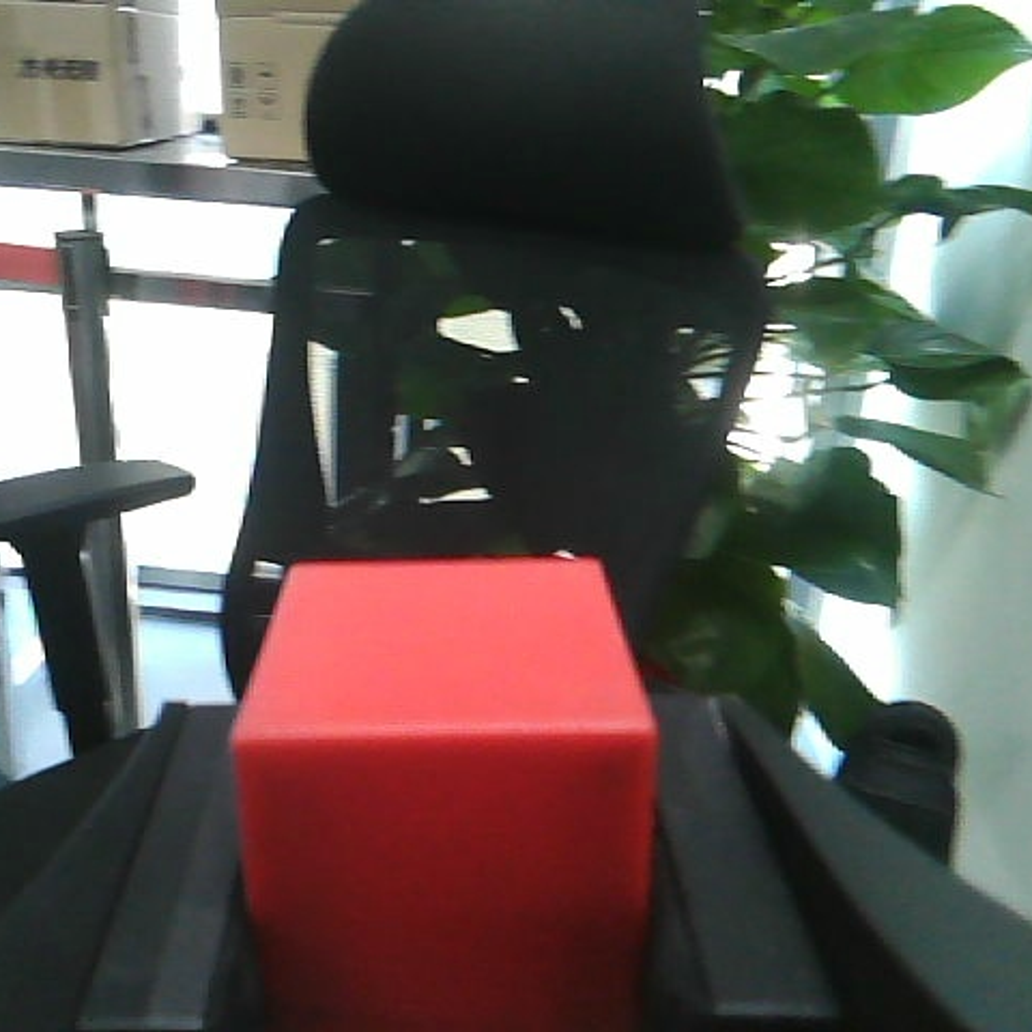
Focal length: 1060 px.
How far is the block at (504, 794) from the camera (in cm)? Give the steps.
Physical size ≈ 3.5 cm
Edges: (237, 794), (654, 794)
Size in the image = 654 − 237 = 417 px
Depth = focal length × physical size / size in the image = 1060 × 3.5 / 417 = 8.9 cm
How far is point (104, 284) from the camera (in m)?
1.268
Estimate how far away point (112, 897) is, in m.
0.084
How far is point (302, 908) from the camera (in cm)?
8.2
